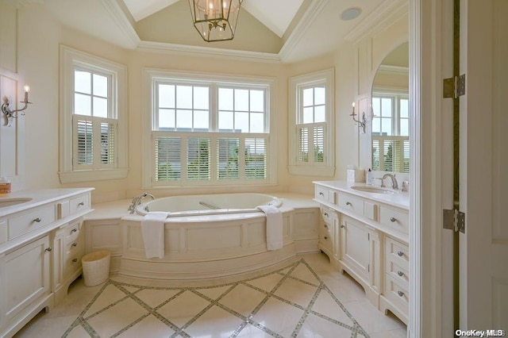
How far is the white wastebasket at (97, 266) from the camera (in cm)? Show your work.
Opposite edges: (95, 251), (95, 286)
Real span: about 33.4 cm
Span in pixels = 286 - 251 = 35 px
Focal length: about 220 px
Depth = focal length * real span / span in pixels = 220 * 33.4 / 35 = 209.9 cm
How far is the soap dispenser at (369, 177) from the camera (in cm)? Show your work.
Opposite edges: (368, 168), (369, 185)
Real span: about 19.1 cm
Span in pixels = sqrt((369 - 368)^2 + (185 - 168)^2) = 17 px
Depth = focal length * real span / span in pixels = 220 * 19.1 / 17 = 247.2 cm
